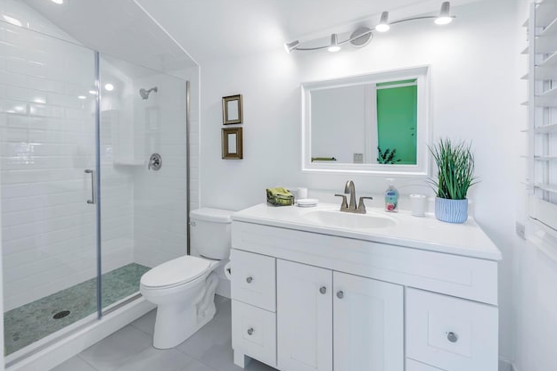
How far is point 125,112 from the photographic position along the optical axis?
7.98 feet

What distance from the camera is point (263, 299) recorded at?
145 centimetres

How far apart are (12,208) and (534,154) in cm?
295

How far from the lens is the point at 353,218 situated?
5.17 feet

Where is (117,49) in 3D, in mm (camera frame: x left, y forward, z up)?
(1301, 2210, 1096)

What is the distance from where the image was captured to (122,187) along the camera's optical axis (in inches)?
99.9

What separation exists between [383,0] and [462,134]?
2.75ft

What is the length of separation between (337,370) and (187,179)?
1.86 m

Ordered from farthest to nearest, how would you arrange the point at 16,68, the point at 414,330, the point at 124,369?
the point at 16,68, the point at 124,369, the point at 414,330

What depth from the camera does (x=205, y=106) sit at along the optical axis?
7.69 ft

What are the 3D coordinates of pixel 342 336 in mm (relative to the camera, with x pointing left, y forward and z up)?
(-290, 1243, -683)

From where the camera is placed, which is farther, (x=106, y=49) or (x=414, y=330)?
(x=106, y=49)

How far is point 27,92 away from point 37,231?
102 cm

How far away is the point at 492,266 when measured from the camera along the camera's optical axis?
96 centimetres

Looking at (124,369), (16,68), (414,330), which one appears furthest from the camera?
(16,68)

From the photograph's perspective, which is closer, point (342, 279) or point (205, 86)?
point (342, 279)

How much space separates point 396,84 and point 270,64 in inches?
35.1

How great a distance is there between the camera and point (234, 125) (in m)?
2.19

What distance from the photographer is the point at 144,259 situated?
103 inches

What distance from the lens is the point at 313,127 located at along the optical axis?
73.4 inches

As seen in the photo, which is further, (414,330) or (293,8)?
(293,8)

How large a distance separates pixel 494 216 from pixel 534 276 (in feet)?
1.18

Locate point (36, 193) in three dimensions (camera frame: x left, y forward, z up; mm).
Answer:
(1818, 2045, -64)
